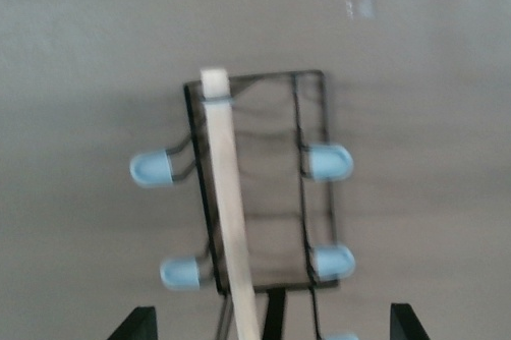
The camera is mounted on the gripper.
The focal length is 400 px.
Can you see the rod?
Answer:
Yep
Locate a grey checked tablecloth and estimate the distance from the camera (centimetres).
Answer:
Grey checked tablecloth not found
